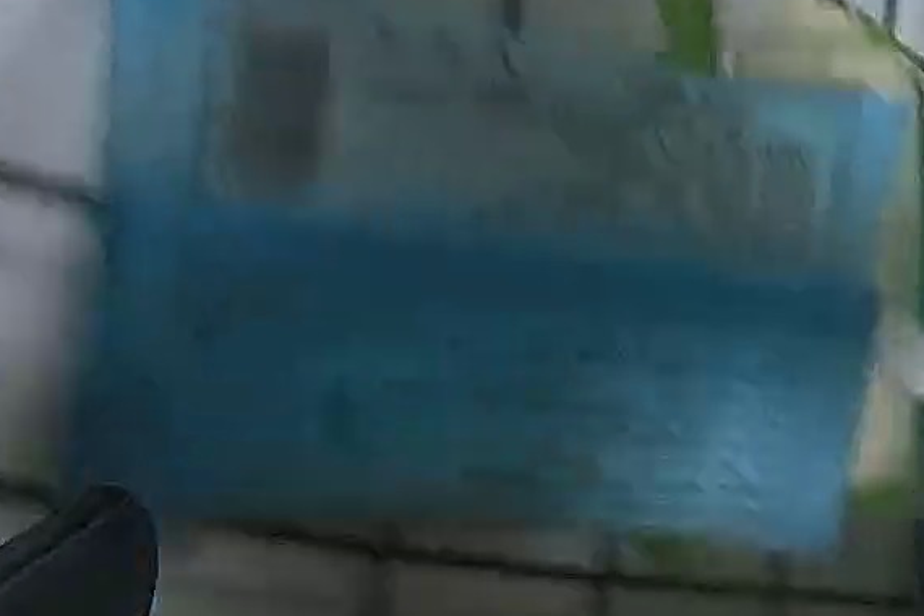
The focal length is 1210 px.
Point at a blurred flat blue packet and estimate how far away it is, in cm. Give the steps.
Position in the image: (470, 297)
Opposite edges: (470, 525), (521, 38)
Apparent span = sqrt((521 - 470)**2 + (525 - 38)**2) = 490 px
Physical span ~ 7.2 cm
Depth = focal length * physical span / apparent span = 1210 * 7.2 / 490 = 17.8 cm
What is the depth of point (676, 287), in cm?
17.8
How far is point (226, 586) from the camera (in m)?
0.164
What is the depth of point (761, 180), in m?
0.182
